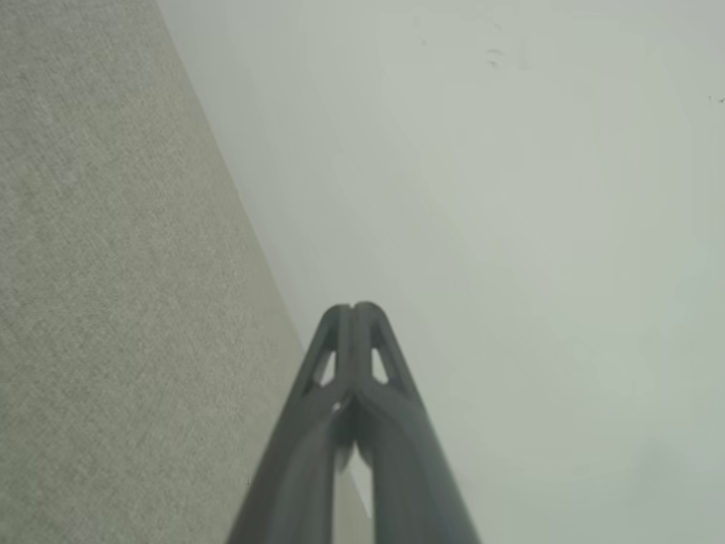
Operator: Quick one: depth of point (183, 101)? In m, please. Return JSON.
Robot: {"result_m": 0.335}
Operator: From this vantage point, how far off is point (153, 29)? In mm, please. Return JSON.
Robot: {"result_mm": 319}
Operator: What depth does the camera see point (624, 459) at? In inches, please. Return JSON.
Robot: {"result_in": 33.9}
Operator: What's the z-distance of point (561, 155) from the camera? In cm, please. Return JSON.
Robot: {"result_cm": 58.2}
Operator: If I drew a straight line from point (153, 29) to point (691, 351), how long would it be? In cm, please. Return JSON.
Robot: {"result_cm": 79.6}
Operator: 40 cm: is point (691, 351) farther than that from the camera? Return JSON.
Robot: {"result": true}
